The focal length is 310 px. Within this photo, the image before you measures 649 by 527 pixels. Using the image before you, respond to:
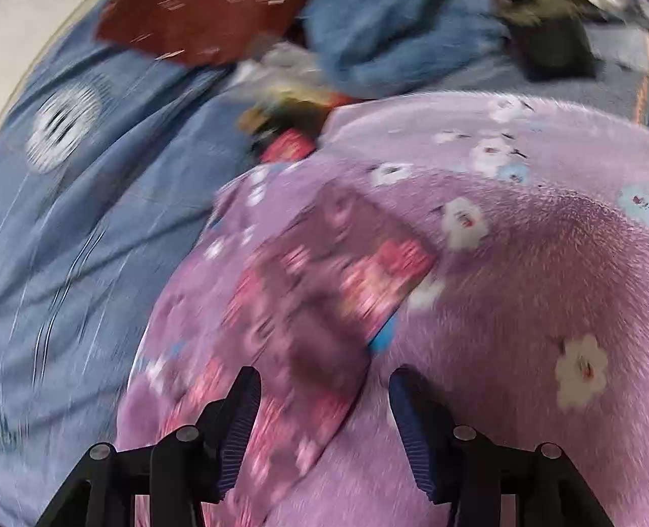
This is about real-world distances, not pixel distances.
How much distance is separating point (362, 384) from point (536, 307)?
7.7 cm

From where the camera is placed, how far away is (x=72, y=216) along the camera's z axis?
299mm

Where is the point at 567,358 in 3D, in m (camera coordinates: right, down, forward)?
(0.081, 0.029, 0.076)

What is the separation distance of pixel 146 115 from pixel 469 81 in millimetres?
366

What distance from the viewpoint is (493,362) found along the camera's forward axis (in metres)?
0.093

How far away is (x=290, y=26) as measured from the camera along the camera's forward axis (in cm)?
24.6

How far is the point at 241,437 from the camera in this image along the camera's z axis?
0.085 m

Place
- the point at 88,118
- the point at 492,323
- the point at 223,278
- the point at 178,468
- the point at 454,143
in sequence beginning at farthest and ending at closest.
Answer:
the point at 88,118 → the point at 223,278 → the point at 454,143 → the point at 492,323 → the point at 178,468

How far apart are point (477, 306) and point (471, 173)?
2.54 inches

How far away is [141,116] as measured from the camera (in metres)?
0.320

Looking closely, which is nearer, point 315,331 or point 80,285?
point 315,331

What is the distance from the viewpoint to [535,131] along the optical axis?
12.2cm

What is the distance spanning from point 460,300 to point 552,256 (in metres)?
0.041

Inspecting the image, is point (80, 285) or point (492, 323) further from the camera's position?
point (80, 285)

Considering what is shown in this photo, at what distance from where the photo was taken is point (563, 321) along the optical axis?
8.1 centimetres

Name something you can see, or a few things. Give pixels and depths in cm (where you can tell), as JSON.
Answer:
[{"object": "dark red bag", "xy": [205, 3]}, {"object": "purple sheet", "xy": [543, 301], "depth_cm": 8.9}]

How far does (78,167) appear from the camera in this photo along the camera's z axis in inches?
11.73

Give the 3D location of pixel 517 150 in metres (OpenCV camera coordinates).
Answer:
(0.093, -0.057, 0.123)
